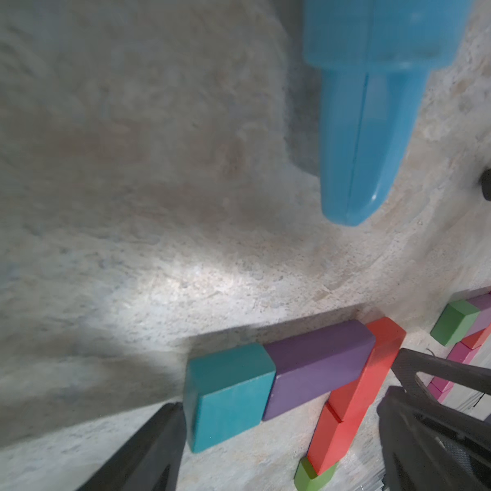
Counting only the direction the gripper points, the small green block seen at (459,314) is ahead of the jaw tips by 10.3 centimetres.
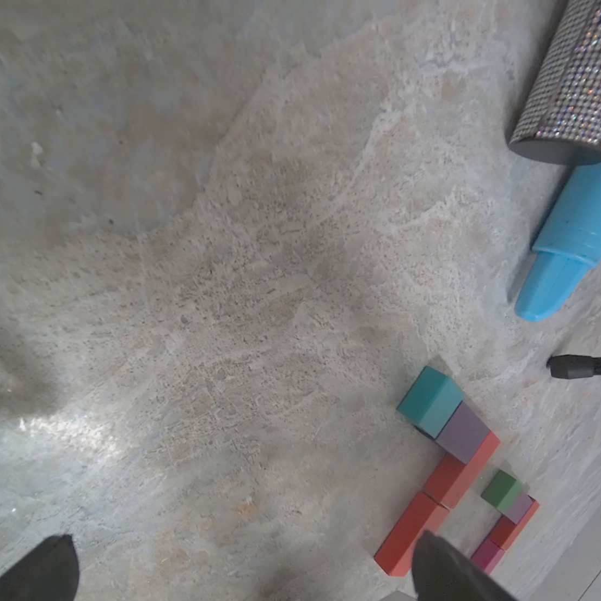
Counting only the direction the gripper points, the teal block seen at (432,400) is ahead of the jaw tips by 10.3 centimetres.
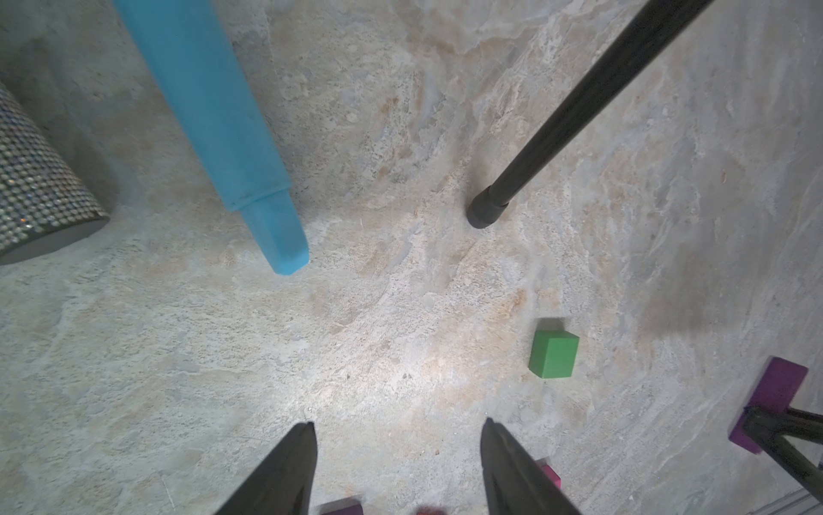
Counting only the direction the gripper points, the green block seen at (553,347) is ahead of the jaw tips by 9.9 centimetres.
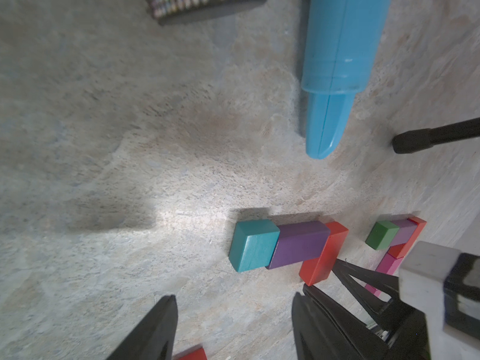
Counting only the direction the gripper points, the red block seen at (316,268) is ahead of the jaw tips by 7.5 centimetres.
